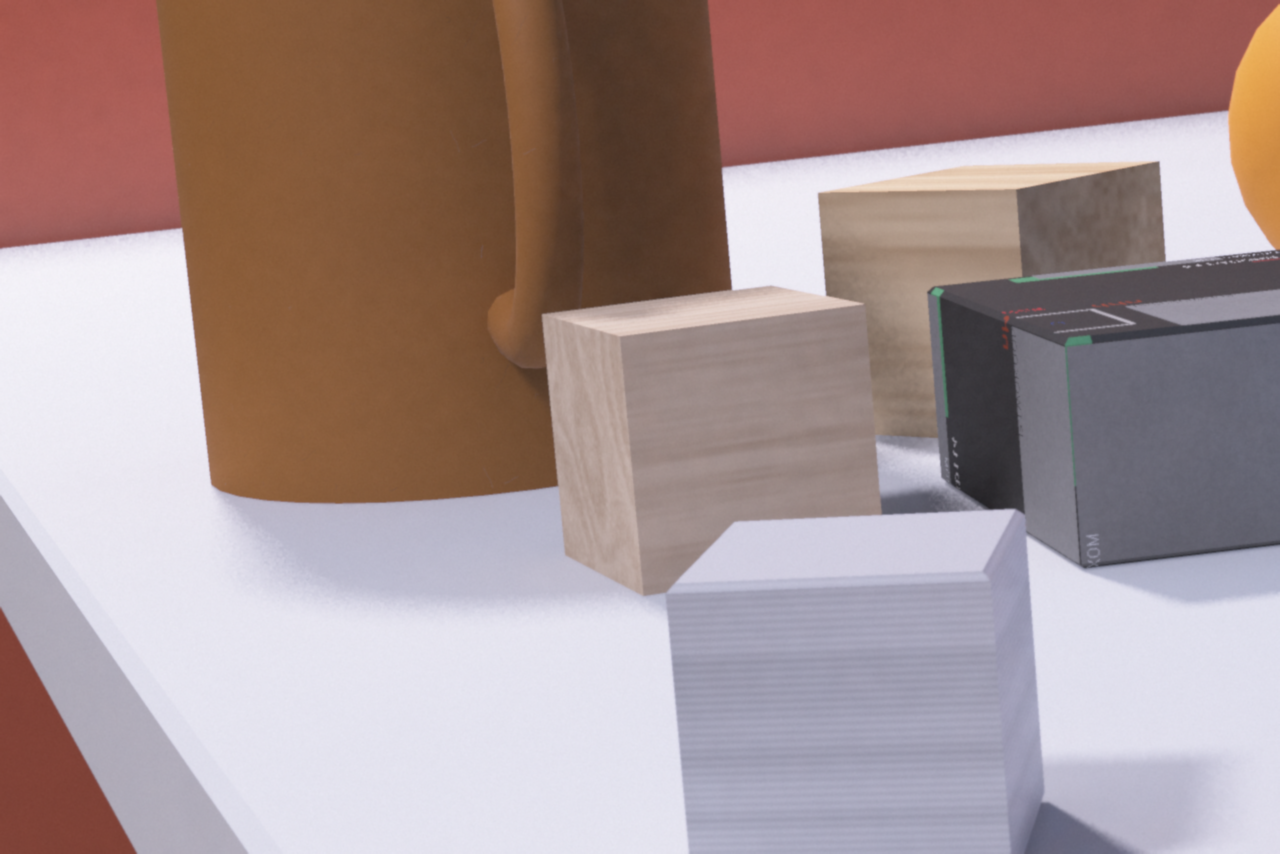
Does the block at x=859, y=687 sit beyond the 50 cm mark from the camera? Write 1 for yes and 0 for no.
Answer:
0
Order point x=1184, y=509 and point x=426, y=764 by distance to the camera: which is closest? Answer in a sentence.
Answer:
Of point x=1184, y=509 and point x=426, y=764, nearest the camera position is point x=426, y=764.
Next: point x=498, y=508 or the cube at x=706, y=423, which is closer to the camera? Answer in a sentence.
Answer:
For point x=498, y=508 versus the cube at x=706, y=423, closer to the camera is the cube at x=706, y=423.
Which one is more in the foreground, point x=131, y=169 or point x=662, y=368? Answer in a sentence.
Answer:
The nearer to the camera, of point x=131, y=169 and point x=662, y=368, is point x=662, y=368.
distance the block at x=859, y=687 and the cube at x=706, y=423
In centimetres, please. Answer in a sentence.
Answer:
A straight line from the block at x=859, y=687 to the cube at x=706, y=423 would be 13.5 cm long.
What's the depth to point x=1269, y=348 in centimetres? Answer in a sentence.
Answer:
The z-distance from the camera to point x=1269, y=348 is 37.9 cm.
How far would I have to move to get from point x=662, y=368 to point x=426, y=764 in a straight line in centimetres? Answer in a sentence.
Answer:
The distance from point x=662, y=368 to point x=426, y=764 is 8.6 cm.
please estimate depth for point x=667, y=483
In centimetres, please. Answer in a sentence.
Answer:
The camera sees point x=667, y=483 at a depth of 38.7 cm.
